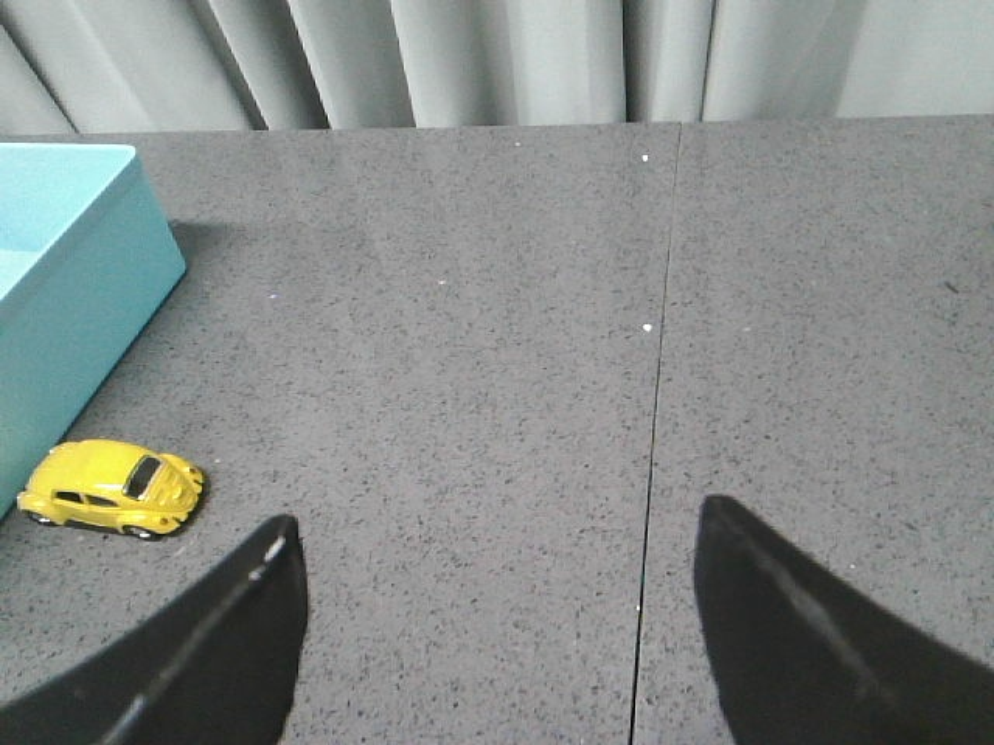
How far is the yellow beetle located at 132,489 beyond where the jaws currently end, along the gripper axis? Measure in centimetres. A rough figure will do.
Approximately 26 centimetres
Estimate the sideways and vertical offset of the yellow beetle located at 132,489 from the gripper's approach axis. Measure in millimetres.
Left by 196 millimetres / down by 141 millimetres
